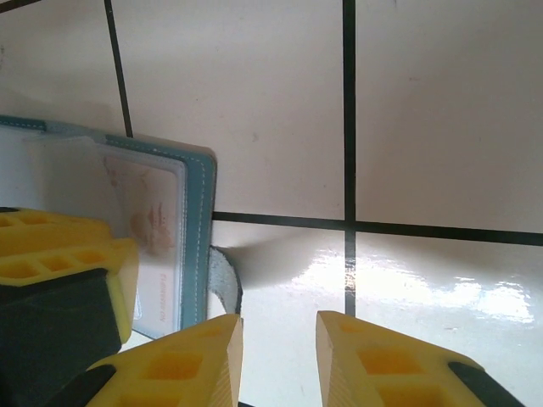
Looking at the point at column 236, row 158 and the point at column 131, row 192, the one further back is the point at column 131, row 192.
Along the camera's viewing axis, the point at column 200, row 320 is 16.1 cm out.
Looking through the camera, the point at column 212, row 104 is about 13.0 cm away.
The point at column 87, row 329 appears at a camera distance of 10.8 cm.
